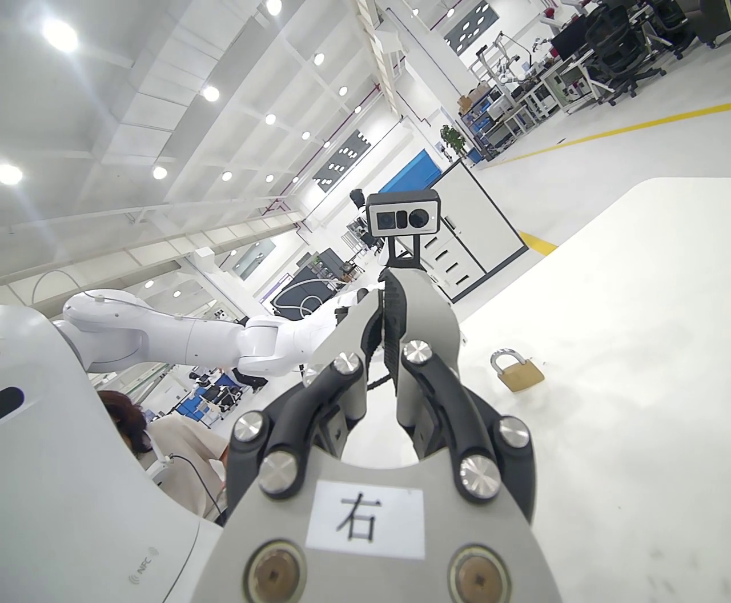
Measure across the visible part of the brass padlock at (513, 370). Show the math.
Real size ≈ 4.2 cm
Endpoints: (502, 382), (525, 359)
Size in the image = √((525 - 502)² + (382 - 359)²) = 33 px
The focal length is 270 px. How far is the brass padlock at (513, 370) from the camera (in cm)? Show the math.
Distance from the camera = focal length · real size / size in the image = 270 · 4.2 / 33 = 34.4 cm
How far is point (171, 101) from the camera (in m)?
3.086
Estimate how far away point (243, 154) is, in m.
4.996
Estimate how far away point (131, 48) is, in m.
2.310
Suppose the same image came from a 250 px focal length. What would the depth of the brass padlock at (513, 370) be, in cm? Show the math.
Distance from the camera = focal length · real size / size in the image = 250 · 4.2 / 33 = 31.8 cm
